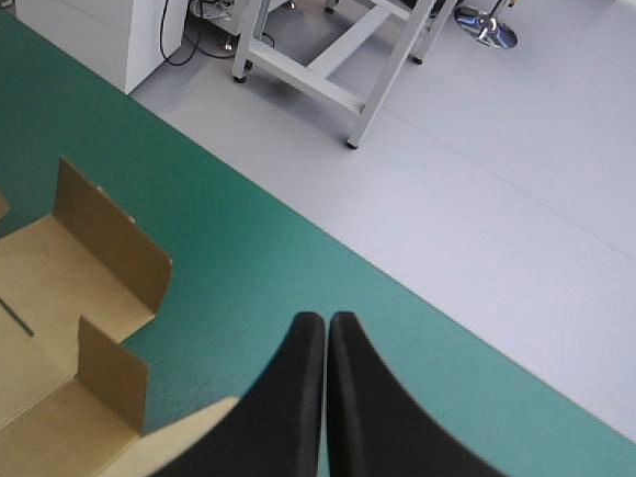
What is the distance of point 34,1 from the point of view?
5.166 ft

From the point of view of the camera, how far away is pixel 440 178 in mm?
2103

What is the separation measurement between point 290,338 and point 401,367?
60.4cm

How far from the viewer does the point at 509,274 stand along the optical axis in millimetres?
1882

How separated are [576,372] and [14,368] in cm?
162.5

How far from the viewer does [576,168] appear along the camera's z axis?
2480mm

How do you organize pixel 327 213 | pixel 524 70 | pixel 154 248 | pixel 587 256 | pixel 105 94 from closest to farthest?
pixel 154 248, pixel 105 94, pixel 327 213, pixel 587 256, pixel 524 70

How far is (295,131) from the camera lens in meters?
1.99

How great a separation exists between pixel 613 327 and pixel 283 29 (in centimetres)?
181.3

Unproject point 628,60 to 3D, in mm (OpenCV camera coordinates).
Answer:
(2088, -1195, 3607)

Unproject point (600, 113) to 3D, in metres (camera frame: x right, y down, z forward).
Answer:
(1.536, -0.682, 2.935)

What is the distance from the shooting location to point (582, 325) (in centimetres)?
184.6

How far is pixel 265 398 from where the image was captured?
0.09 meters

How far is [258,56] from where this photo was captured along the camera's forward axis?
6.584ft

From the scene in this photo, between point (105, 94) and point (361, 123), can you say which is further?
point (361, 123)

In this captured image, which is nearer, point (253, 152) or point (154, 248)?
point (154, 248)

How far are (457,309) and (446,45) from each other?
171.8 centimetres

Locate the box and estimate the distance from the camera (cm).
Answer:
[36,332], 56.4 cm
